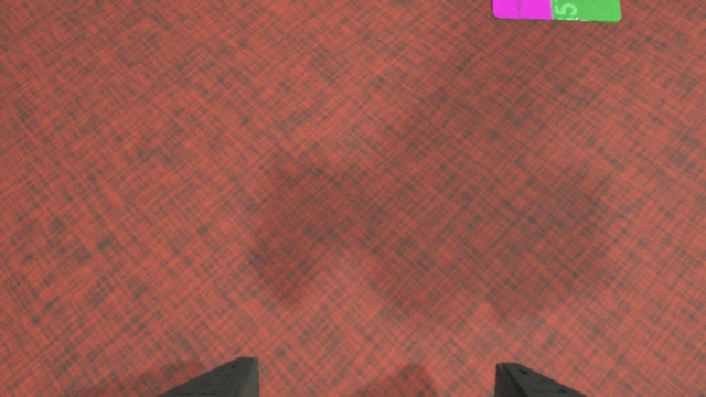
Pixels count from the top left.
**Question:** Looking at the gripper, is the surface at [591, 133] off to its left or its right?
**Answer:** right

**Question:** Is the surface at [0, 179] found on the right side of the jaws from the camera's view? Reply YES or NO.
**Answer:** NO

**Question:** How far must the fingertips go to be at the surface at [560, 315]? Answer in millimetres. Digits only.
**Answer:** 70

